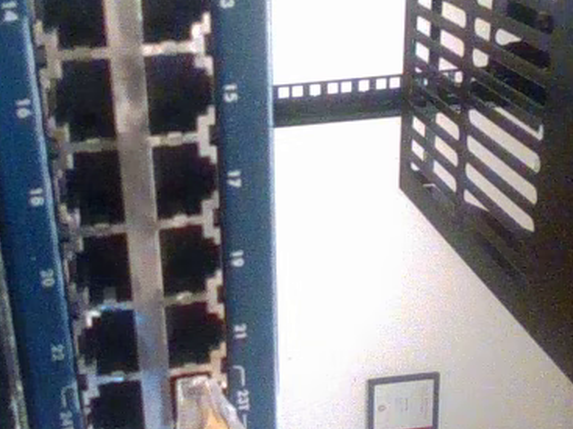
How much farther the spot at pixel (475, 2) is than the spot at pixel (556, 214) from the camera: 3 inches.
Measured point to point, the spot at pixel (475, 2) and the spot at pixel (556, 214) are 5 inches apart.
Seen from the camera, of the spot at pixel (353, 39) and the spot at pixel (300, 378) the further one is the spot at pixel (300, 378).
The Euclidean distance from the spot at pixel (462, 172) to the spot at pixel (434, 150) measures 2 inches.
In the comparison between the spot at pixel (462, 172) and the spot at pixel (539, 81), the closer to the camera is the spot at pixel (539, 81).
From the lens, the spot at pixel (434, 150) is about 22 inches away.
